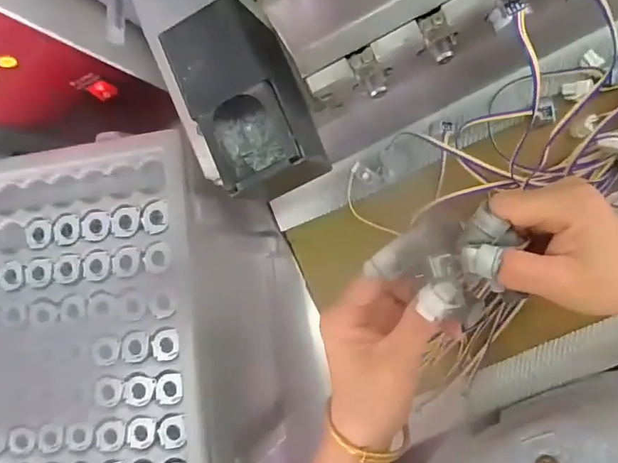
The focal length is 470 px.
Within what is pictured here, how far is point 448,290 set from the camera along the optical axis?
23.4 centimetres

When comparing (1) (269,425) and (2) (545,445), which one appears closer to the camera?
(2) (545,445)

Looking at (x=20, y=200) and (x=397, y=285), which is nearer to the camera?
(x=397, y=285)

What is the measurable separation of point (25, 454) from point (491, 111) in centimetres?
51.1

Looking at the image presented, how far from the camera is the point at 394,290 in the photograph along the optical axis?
0.285 m

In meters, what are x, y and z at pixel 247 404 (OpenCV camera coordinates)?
(-0.051, 0.154, 0.439)

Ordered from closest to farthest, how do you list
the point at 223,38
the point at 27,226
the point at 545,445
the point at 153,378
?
the point at 545,445 → the point at 223,38 → the point at 153,378 → the point at 27,226

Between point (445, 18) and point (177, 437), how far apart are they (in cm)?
38.1

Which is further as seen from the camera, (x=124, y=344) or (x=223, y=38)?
(x=124, y=344)

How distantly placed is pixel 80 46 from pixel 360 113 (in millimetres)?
226

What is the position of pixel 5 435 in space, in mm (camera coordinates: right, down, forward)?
(-266, 181, 471)

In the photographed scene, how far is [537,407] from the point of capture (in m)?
0.268

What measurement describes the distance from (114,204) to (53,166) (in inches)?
2.78

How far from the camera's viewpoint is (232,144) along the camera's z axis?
319 millimetres

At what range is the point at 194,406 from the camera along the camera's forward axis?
39.9 cm

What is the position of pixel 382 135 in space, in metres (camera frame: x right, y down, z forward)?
(0.070, -0.089, 0.421)

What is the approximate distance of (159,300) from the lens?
422 millimetres

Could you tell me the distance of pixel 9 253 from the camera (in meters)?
0.480

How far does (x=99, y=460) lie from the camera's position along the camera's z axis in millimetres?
438

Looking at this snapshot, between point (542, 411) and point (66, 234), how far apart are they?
16.24 inches

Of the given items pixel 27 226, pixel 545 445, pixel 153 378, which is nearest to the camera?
pixel 545 445

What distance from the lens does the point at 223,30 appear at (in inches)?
11.37

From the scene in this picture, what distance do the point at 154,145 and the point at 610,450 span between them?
38.8 cm
